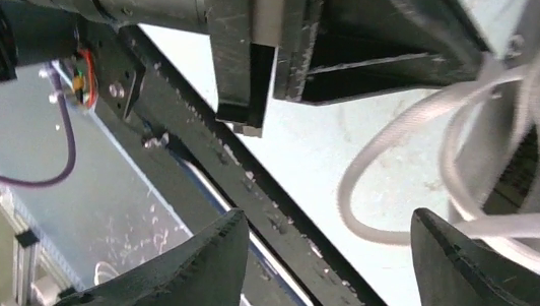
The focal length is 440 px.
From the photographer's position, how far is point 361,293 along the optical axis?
1.052 ft

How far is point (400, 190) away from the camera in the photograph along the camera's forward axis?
266mm

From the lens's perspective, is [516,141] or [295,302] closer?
[516,141]

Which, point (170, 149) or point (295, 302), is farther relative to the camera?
point (170, 149)

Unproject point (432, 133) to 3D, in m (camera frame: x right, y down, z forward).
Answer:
(0.092, -0.011, 0.238)

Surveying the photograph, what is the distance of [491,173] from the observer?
16.5cm

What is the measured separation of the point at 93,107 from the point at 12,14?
118 millimetres

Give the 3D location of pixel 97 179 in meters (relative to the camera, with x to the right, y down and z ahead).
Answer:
(-0.196, 0.031, 0.534)

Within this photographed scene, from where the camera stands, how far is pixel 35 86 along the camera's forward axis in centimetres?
56.1

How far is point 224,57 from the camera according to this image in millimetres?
123

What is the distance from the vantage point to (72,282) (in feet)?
2.411

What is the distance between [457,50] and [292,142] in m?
0.179

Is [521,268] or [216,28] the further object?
[216,28]

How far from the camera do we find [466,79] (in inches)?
6.25

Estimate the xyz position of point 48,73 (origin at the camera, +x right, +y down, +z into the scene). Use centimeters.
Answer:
(-24.2, -8.7, 51.8)

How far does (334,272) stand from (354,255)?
28 mm

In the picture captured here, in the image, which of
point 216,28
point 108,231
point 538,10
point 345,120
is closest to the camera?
point 216,28

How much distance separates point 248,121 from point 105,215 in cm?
46.1

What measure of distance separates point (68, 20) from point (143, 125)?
4.37 inches

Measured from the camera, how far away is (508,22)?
0.192 meters

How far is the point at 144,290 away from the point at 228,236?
0.039m

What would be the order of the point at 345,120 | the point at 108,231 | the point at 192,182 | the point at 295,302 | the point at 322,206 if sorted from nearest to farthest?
1. the point at 345,120
2. the point at 322,206
3. the point at 295,302
4. the point at 192,182
5. the point at 108,231

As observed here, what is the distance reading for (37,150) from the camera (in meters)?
0.633
